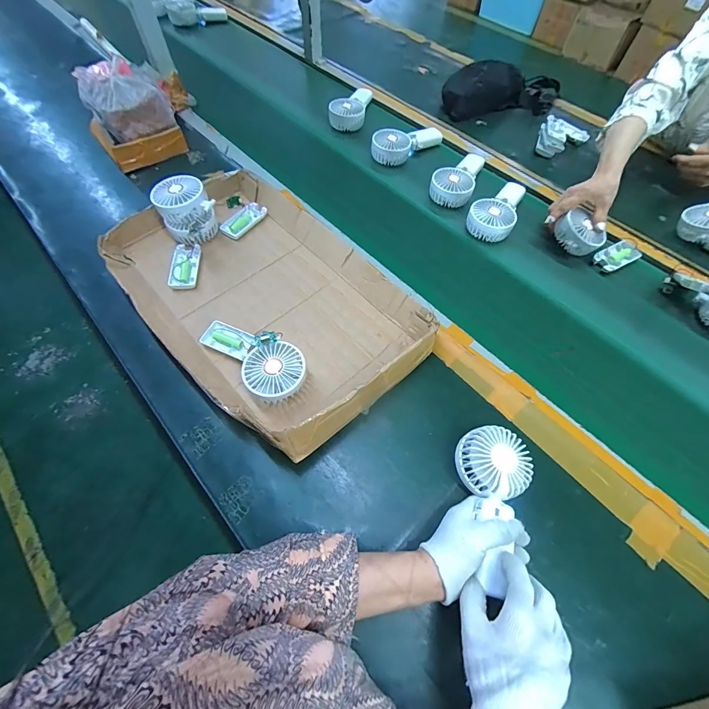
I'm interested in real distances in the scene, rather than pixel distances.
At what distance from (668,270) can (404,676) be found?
0.77m

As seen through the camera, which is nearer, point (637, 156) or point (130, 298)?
point (130, 298)

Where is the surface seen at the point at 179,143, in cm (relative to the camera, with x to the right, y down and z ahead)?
(-39.6, -47.8, 77.3)

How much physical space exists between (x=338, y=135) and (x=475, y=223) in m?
0.45

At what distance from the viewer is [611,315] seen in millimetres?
625

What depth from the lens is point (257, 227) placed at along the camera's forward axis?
672mm

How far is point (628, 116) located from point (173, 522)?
1.56 metres

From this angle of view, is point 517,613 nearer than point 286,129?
Yes

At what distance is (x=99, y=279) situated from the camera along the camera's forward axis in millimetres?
602

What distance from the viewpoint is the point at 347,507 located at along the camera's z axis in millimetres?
437

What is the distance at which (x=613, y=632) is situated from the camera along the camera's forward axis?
38.2 cm

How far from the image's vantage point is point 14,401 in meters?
1.14

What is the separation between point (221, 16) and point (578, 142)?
1216mm

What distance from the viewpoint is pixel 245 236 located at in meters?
0.66

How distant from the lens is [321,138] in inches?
32.92

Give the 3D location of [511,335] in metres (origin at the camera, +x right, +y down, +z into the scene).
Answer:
(0.271, -0.033, 0.589)

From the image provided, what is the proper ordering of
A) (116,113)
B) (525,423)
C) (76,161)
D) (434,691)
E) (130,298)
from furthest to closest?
(76,161) > (116,113) > (130,298) > (525,423) > (434,691)

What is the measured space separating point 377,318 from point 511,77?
2.568 ft

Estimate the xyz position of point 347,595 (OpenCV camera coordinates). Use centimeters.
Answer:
(-0.7, 24.0, 33.9)

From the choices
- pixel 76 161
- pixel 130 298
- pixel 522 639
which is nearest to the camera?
pixel 522 639

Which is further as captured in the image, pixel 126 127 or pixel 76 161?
pixel 76 161

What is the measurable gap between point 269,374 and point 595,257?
639mm

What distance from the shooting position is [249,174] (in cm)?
67.7
